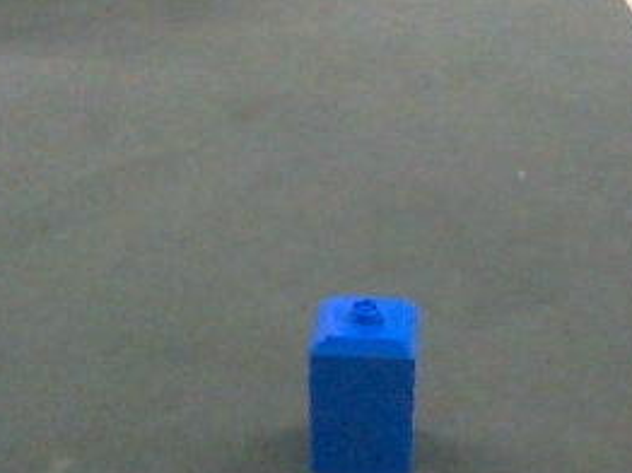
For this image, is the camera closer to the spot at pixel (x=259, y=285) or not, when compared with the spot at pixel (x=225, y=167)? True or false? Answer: True
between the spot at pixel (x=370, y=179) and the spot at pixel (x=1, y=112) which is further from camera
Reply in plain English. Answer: Checking the spot at pixel (x=370, y=179) against the spot at pixel (x=1, y=112), the farther from the camera turns out to be the spot at pixel (x=1, y=112).
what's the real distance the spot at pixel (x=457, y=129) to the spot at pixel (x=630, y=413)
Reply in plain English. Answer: In the real scene, the spot at pixel (x=457, y=129) and the spot at pixel (x=630, y=413) are separated by 46 cm, point to point.
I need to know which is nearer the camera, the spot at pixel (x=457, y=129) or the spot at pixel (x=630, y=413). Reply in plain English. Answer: Of the spot at pixel (x=457, y=129) and the spot at pixel (x=630, y=413), the camera is closer to the spot at pixel (x=630, y=413).
